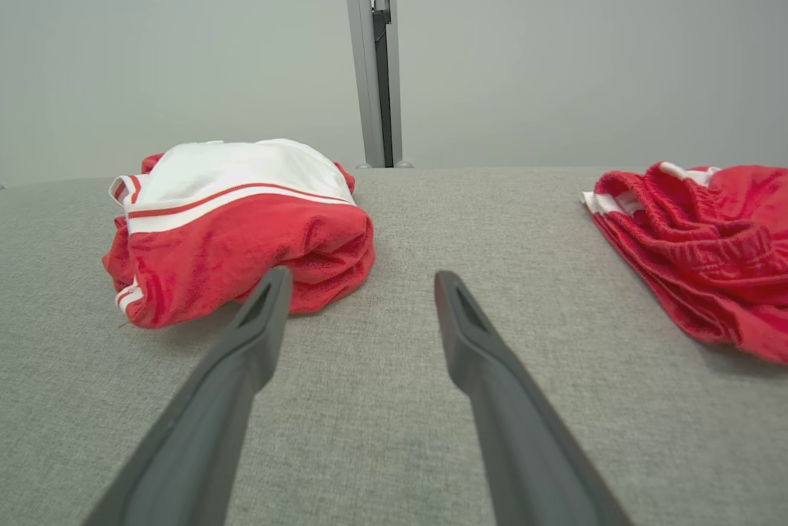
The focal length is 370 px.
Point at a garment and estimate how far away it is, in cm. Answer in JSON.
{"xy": [240, 209], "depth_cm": 18.5}
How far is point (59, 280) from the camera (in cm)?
26.6
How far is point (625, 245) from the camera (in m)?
0.218
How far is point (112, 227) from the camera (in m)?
0.327
